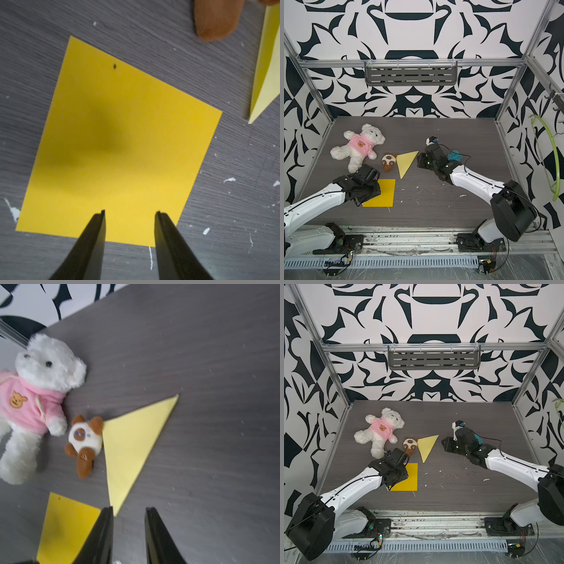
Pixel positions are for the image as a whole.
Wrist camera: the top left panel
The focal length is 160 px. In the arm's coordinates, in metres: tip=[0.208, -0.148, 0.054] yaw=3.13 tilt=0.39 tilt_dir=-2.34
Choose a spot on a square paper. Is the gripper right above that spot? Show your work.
Square paper: at (117, 145)
Going straight down, the gripper lands at: (113, 187)
Error right in the picture ~ 0.005 m
Error up in the picture ~ 0.035 m
Picture right, in the arm's axes = (cos(yaw), sin(yaw)) = (cos(3.13), sin(3.13)) = (-1.000, 0.012)
Picture up, in the arm's axes = (-sin(yaw), cos(yaw)) = (-0.012, -1.000)
Move = error right * picture right + error up * picture up = 0.005 * (-1.000, 0.012) + 0.035 * (-0.012, -1.000) = (-0.005, -0.035) m
New position = tip + move = (0.208, -0.148) + (-0.005, -0.035) = (0.203, -0.183) m
Length of the move = sqrt((-0.005)**2 + (-0.035)**2) = 0.035 m
Lined up (within 0.02 m)? 0.035 >= 0.02, so no
